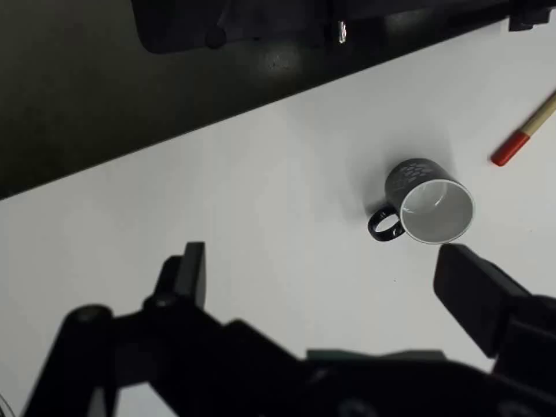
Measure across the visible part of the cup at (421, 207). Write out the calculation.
Physical size ≈ 10.9 cm
Endpoints: (419, 241), (424, 158)
Size in pixels = √((424 − 419)² + (241 − 158)²) = 83 px
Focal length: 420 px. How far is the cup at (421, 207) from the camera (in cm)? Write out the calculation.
Distance from the camera = focal length × physical size ÷ size in pixels = 420 × 10.9 ÷ 83 = 55.2 cm
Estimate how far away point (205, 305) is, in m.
0.727
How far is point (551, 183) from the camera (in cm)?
56.4
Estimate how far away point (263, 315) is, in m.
0.714
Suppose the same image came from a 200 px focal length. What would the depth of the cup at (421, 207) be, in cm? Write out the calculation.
Distance from the camera = focal length × physical size ÷ size in pixels = 200 × 10.9 ÷ 83 = 26.3 cm
